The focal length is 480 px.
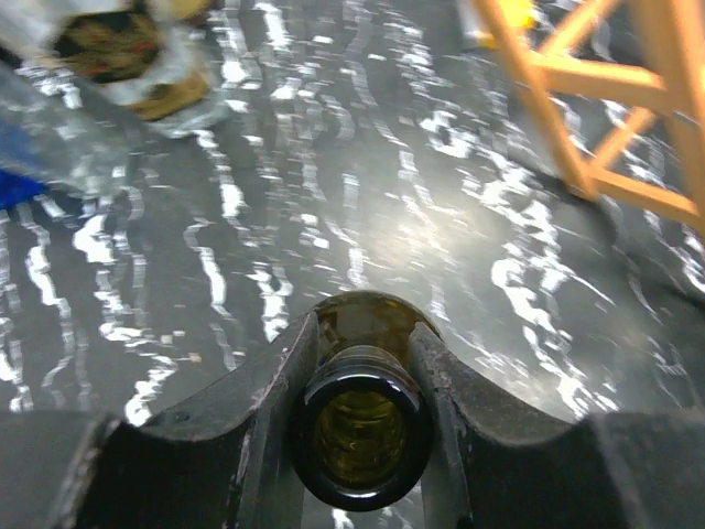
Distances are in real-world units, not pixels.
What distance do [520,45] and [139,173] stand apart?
31.4 cm

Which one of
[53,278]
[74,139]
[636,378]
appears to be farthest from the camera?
[53,278]

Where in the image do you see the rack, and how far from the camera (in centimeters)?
(698, 143), 22.5 centimeters

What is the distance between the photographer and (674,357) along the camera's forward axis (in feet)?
1.17

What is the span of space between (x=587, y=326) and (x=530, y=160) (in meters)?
0.14

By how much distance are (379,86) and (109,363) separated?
321 millimetres

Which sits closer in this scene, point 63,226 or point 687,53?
point 687,53

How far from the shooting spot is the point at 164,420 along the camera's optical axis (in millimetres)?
76

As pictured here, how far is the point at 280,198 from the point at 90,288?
178 millimetres

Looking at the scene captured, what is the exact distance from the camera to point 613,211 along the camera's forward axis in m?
0.37

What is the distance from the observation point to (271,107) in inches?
15.87

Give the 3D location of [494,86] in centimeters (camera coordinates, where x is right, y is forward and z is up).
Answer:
(11.6, 38.6, 14.6)

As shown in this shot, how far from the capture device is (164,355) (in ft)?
1.30

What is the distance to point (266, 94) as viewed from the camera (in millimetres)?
405

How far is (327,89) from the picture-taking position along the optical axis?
40.0 cm

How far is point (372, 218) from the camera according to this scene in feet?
1.27

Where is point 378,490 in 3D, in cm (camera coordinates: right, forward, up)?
(0.6, 10.8, -5.2)
